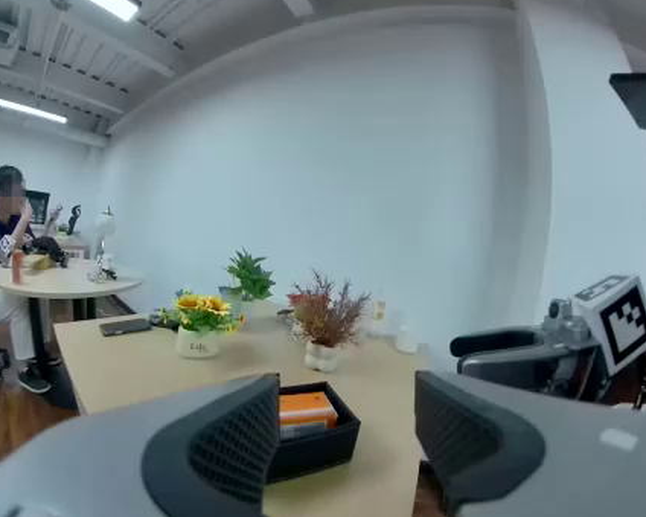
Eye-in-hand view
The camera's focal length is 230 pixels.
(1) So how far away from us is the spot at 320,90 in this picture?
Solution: 1332 mm
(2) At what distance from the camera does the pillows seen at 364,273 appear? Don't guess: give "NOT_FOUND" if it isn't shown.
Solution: NOT_FOUND
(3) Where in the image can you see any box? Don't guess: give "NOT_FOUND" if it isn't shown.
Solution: 326,447
